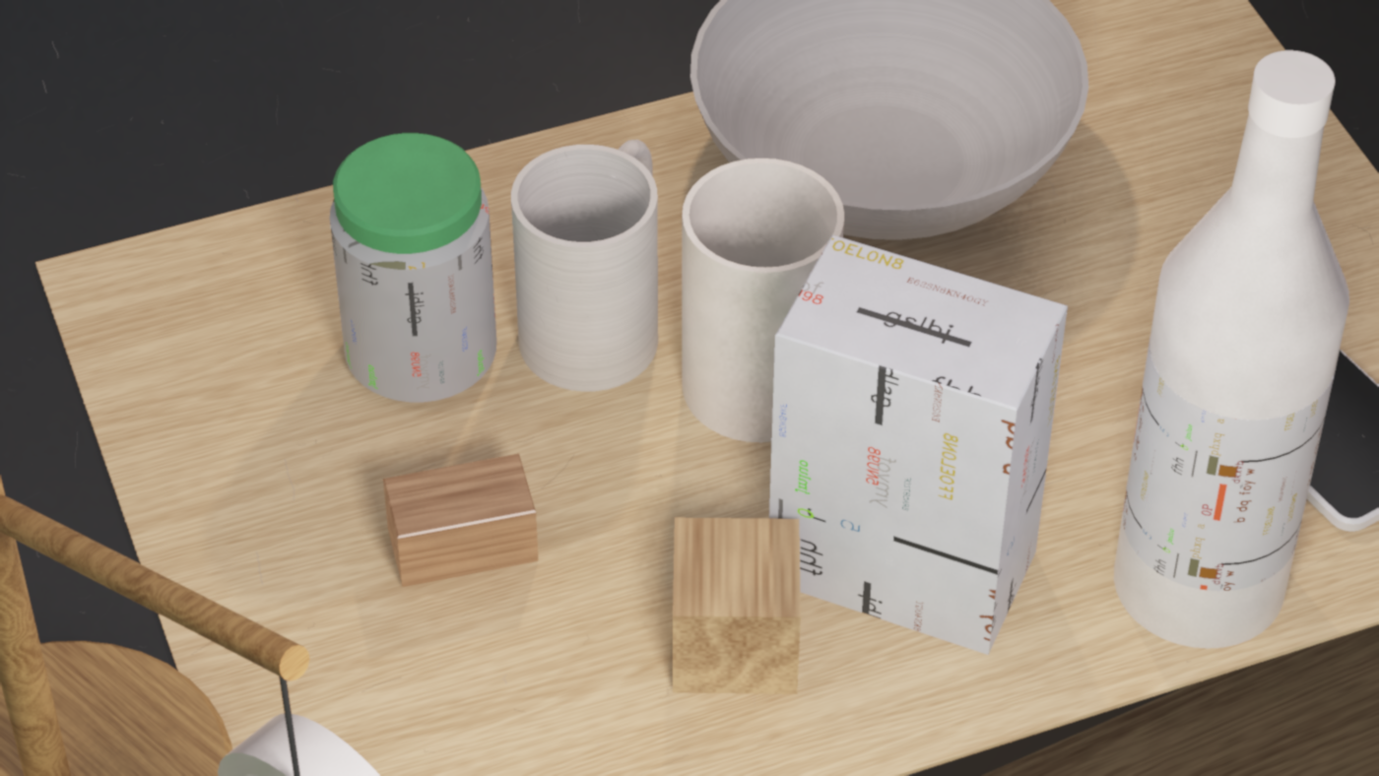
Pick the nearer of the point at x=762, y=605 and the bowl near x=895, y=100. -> The nearer one is the point at x=762, y=605.
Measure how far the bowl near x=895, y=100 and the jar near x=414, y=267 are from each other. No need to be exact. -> My estimate is 0.3 meters.
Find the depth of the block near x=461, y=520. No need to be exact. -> The depth is 1.4 meters.
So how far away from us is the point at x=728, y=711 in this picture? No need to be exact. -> Around 1.4 meters.
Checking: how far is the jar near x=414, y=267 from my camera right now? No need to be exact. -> About 1.4 meters.
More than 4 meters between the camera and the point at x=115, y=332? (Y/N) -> N
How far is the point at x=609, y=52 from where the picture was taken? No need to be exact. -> The camera is 1.7 meters from the point at x=609, y=52.
